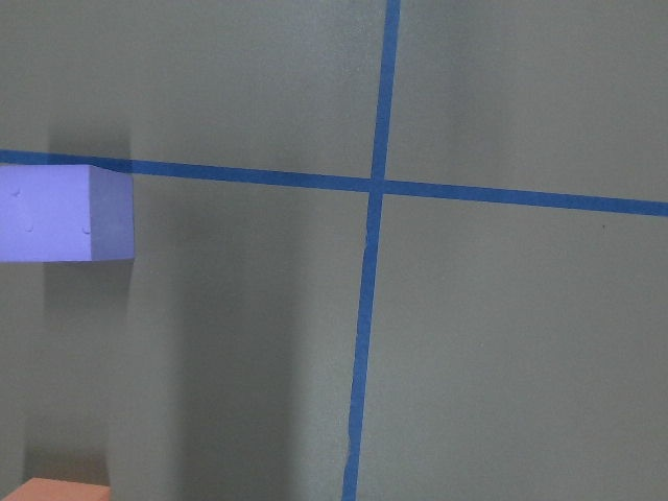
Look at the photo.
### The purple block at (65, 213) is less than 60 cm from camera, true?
yep

